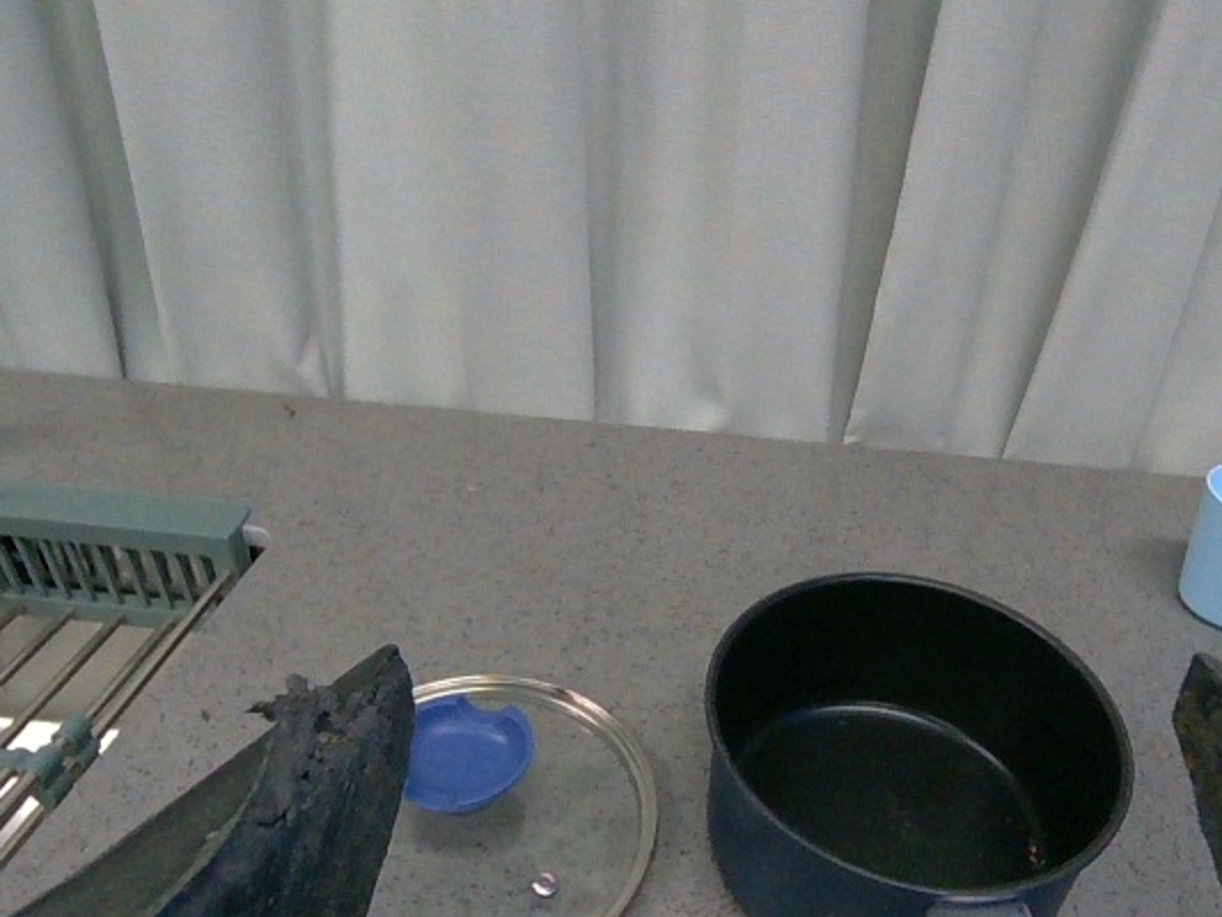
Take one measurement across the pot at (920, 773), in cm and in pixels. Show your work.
True span ~ 15.0 cm
Edges: (710, 797), (1119, 822)
Apparent span = sqrt((1119 - 710)**2 + (822 - 797)**2) = 410 px
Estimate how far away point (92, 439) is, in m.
0.673
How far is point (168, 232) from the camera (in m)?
0.667
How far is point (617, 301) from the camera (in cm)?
68.0
